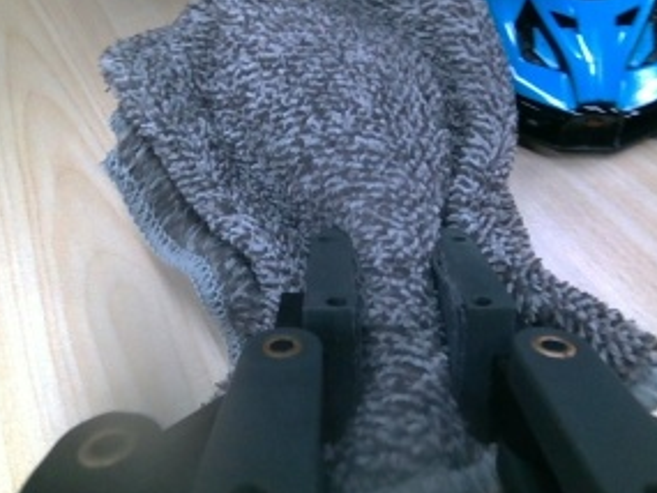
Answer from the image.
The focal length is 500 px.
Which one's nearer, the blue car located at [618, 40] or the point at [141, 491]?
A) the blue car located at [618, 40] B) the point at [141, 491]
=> B)
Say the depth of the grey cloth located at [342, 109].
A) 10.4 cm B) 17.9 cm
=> A)
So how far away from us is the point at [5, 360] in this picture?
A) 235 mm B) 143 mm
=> B)
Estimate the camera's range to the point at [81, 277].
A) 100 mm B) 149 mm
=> B)
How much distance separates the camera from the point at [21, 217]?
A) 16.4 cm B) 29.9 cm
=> A)
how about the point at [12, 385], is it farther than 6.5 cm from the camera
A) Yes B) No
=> A)
